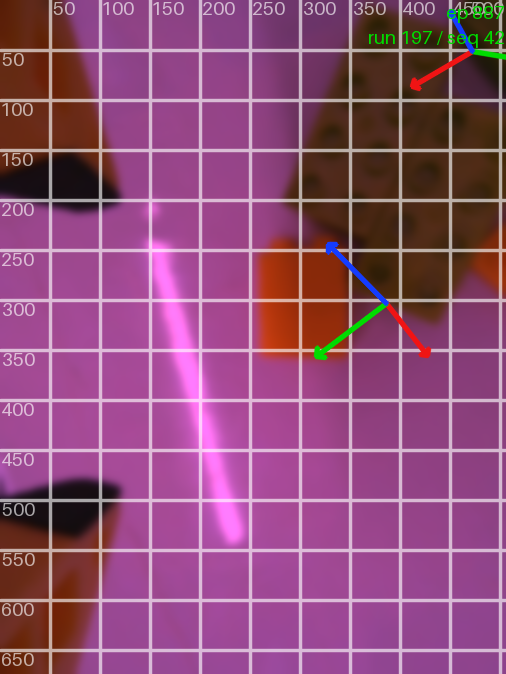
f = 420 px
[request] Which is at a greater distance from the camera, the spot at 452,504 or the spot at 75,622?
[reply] spot at 452,504
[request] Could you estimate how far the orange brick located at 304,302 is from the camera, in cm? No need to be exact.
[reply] 15
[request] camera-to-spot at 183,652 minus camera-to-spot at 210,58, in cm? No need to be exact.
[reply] 4
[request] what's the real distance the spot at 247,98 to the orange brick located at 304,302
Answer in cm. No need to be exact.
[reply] 8
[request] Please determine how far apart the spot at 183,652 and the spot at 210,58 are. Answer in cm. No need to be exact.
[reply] 26
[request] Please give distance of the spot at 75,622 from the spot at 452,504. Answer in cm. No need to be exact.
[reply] 14
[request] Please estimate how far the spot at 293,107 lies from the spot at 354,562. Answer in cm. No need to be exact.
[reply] 18
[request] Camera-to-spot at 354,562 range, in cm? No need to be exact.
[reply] 17
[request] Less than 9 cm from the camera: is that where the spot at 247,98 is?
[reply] no
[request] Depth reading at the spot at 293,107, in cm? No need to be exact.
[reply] 15
